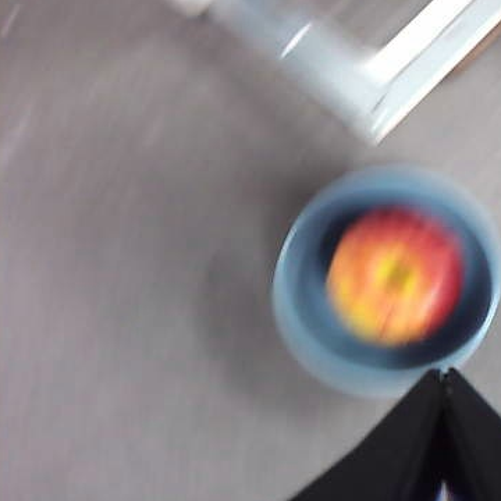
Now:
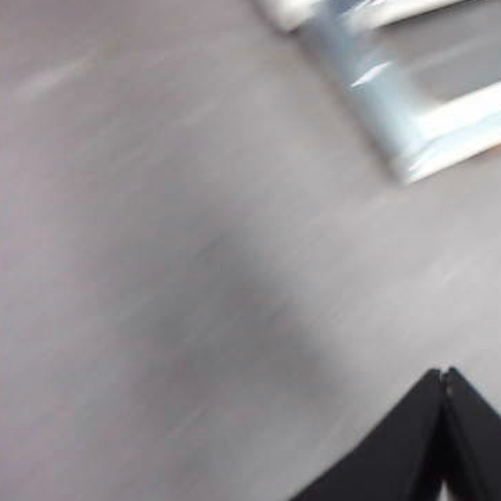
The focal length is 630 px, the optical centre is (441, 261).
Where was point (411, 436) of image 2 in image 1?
on the gripper
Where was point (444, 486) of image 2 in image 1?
on the gripper
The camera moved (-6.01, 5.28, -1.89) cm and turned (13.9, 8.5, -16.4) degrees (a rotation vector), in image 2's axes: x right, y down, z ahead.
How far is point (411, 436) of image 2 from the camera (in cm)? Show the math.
Same point in image 1: it moves with the camera, so can't triangulate
Estimated depth: about 9.9 cm
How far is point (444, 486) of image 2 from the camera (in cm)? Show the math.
Same point in image 1: it moves with the camera, so can't triangulate
Estimated depth: about 12.2 cm
